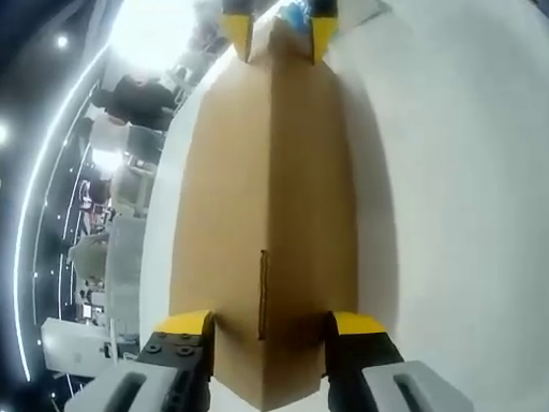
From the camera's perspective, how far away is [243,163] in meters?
0.130

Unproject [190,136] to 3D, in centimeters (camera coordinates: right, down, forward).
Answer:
(-24.2, -20.3, 60.7)

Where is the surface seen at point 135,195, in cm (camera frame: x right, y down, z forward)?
(-134.1, -11.2, 190.3)

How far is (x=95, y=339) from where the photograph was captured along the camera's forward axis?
268.8 centimetres

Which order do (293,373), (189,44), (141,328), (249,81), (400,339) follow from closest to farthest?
(293,373) < (400,339) < (249,81) < (141,328) < (189,44)

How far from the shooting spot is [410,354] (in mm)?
112

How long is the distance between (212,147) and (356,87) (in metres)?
0.162

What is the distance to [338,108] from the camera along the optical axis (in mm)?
199

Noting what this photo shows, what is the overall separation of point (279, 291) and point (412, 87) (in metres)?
0.201

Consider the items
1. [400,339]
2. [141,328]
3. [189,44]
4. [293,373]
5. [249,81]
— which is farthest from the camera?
[189,44]

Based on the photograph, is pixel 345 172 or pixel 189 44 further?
pixel 189 44

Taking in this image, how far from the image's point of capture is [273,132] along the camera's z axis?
12.5 centimetres

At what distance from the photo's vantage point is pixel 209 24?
180.8 cm

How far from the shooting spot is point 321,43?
0.145 meters

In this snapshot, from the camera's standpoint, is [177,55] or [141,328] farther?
[177,55]

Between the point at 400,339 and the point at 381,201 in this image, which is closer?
the point at 400,339

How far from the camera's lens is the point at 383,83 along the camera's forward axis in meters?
0.182

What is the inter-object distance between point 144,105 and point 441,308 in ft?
9.367

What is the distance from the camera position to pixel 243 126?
140 millimetres

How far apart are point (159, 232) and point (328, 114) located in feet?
2.105

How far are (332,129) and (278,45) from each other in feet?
0.280

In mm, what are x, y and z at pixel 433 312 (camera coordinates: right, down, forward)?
(108, 70, 112)

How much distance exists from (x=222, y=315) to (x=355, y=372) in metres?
0.077
